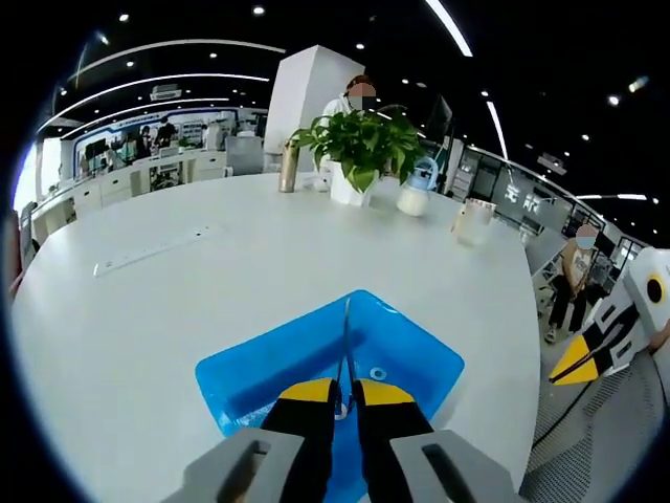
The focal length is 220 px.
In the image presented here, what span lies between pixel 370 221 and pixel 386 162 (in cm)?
17.4

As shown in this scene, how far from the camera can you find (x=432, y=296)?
0.326m

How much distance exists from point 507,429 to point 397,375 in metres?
0.144

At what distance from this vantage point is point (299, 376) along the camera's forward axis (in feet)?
0.566

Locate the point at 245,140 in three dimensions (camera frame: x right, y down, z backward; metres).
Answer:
(-1.157, -1.465, -1.939)

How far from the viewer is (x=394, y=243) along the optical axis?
47.1 cm

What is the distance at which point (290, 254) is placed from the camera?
354 millimetres

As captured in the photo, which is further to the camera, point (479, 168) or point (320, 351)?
point (479, 168)

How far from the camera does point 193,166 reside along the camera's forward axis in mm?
1906

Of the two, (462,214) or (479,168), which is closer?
(462,214)

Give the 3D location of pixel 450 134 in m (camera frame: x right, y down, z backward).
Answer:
(0.904, -1.229, -1.535)

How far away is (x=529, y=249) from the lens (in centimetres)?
99.4

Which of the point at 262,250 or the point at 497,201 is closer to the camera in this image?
the point at 262,250

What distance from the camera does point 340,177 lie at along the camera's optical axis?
2.081 feet

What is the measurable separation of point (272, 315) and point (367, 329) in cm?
10.6

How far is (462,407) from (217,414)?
21.0cm

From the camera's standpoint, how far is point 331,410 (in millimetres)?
75

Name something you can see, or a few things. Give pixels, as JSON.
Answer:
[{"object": "tweezers", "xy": [345, 335]}]
